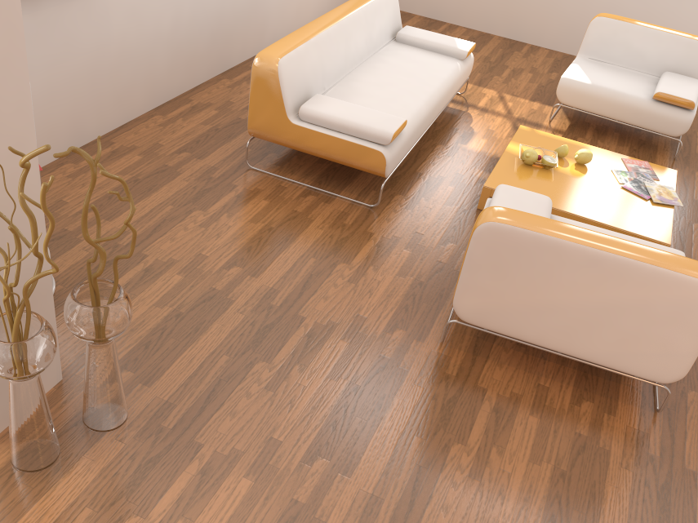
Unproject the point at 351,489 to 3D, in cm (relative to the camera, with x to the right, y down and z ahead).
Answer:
(1, 75, 238)

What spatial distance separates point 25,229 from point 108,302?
32cm

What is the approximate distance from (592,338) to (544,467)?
1.74 ft

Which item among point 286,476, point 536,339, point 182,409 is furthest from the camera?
point 536,339

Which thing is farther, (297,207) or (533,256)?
(297,207)

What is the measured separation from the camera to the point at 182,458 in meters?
2.39

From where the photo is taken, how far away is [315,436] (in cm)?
255

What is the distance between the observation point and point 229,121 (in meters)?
4.55

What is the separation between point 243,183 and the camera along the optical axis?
3.92m

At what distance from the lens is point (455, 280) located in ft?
11.4

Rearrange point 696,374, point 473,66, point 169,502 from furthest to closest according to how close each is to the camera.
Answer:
point 473,66, point 696,374, point 169,502

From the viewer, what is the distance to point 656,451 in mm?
2734

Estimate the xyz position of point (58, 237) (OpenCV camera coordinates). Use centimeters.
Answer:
(-133, -11, 328)

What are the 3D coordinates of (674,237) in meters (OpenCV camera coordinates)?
(1.84, -0.13, 4.13)

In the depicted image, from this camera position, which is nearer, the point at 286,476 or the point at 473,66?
the point at 286,476

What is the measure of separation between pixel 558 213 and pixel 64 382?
8.55 ft

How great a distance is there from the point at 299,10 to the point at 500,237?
13.2 feet

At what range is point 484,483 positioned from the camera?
8.16 feet

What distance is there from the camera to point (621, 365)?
9.18 ft

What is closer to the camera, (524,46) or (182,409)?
(182,409)

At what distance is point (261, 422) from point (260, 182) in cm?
173

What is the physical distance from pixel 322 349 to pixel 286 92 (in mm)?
1529

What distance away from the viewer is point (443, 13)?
23.0ft
